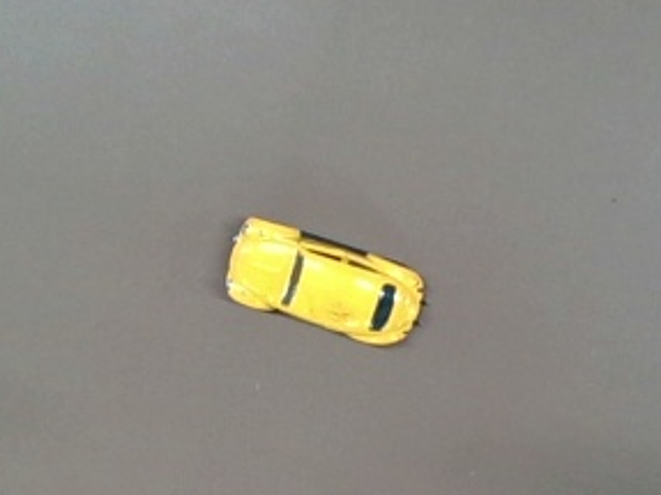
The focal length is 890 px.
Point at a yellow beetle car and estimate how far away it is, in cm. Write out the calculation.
Position in the image: (305, 275)
Endpoints: (231, 254), (420, 313)
Size in the image = √((420 − 231)² + (313 − 254)²) = 198 px
Physical size ≈ 10.7 cm
Depth = focal length × physical size / size in the image = 890 × 10.7 / 198 = 48.1 cm
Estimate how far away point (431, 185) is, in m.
0.483
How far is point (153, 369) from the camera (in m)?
0.519
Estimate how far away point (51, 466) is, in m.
0.538
